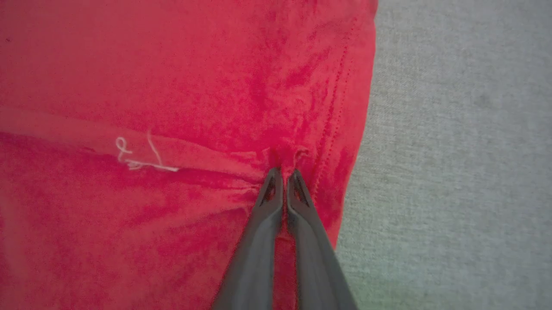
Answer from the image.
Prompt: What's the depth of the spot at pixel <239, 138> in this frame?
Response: Somewhere near 0.106 m.

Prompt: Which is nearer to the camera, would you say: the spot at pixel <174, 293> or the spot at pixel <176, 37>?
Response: The spot at pixel <174, 293> is closer to the camera.

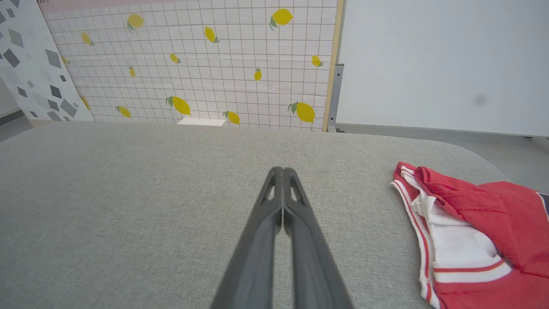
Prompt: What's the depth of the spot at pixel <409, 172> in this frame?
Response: Somewhere near 0.298 m.

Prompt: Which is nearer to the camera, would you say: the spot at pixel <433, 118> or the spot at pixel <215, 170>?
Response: The spot at pixel <215, 170> is closer to the camera.

